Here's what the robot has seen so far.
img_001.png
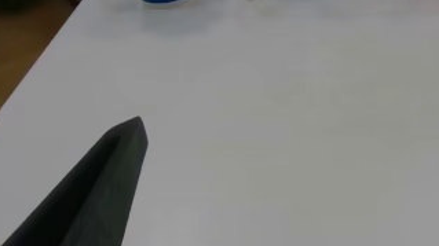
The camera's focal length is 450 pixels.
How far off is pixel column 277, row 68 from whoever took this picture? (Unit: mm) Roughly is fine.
407 mm
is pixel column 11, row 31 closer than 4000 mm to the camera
yes
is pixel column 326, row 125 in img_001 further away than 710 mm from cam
no
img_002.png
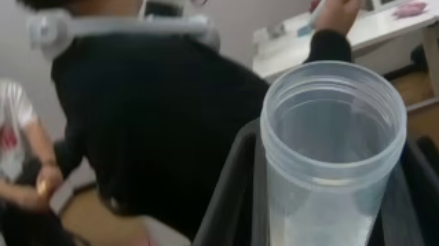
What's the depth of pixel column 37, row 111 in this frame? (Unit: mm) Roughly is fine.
3338 mm
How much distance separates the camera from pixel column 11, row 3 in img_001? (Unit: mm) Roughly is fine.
2443 mm
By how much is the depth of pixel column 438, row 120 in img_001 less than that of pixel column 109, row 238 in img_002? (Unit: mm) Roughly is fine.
2210 mm
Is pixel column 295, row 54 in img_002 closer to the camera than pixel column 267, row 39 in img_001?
no
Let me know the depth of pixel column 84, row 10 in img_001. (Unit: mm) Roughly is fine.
534 mm
